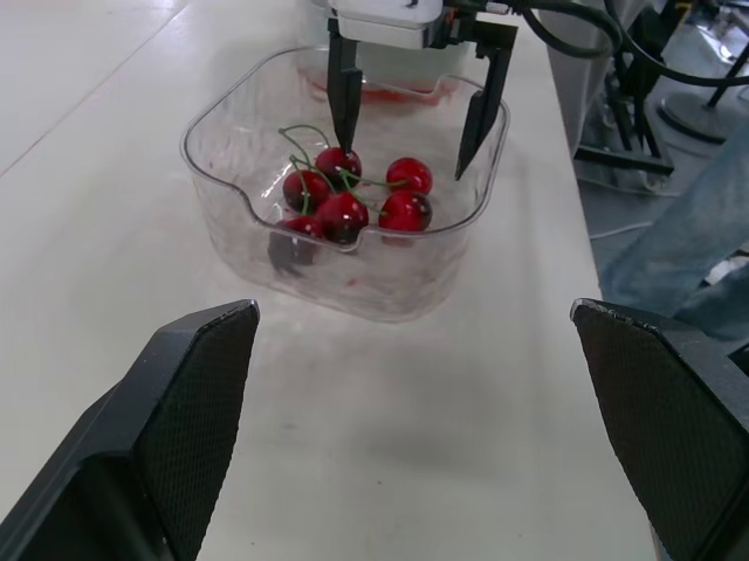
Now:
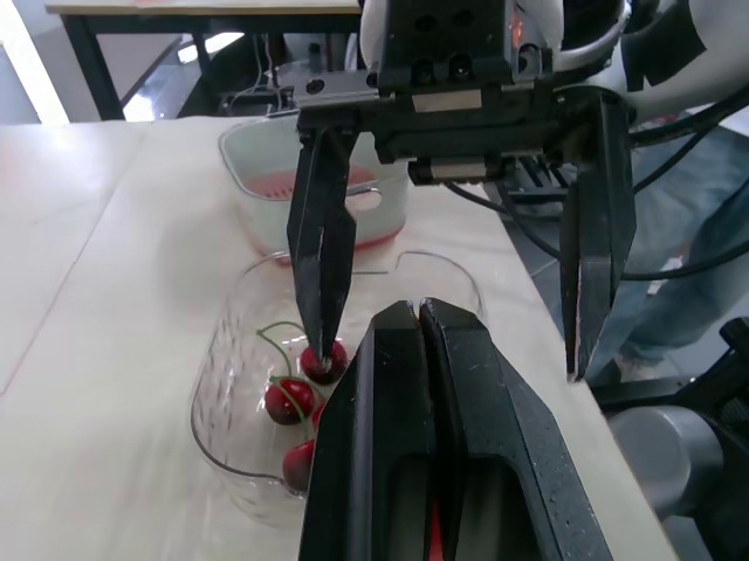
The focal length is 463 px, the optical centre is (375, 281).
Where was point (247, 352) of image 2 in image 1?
[269, 143]
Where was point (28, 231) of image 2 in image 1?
[100, 20]
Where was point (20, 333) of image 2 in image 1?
[73, 93]
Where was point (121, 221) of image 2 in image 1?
[186, 29]
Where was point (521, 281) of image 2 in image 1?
[562, 159]
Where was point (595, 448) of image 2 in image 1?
hidden
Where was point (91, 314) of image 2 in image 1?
[139, 93]
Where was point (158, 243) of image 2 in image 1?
[215, 52]
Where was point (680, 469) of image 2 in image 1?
hidden
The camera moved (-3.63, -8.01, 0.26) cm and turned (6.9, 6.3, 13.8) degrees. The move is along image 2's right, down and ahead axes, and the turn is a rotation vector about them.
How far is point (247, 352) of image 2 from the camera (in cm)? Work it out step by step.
Match in image 1: (269, 143)
Lens distortion: small
With the camera's turn undone = (269, 143) rotated by (-6.9, -6.3, -13.8) degrees = (194, 233)
Disparity in y = 233 − 352 = -119 px
Pixels from centre = 233 − 281 = -48 px
Depth = (focal length × move down − pixels from centre × move ahead) / disparity = (463 × (-8.01) − (-48) × 0.26) / (-119) = (-3708.63 − (-12.48)) / (-119) = -3696.15 / (-119) = 31.1 cm
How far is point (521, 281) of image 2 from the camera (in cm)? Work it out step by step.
Match in image 1: (562, 159)
Lens distortion: small
With the camera's turn undone = (562, 159) rotated by (-6.9, -6.3, -13.8) degrees = (476, 187)
Disparity in y = 187 − 281 = -94 px
Pixels from centre = 187 − 281 = -94 px
Depth = (focal length × move down − pixels from centre × move ahead) / disparity = (463 × (-8.01) − (-94) × 0.26) / (-94) = (-3708.63 − (-24.44)) / (-94) = -3684.19 / (-94) = 39.2 cm
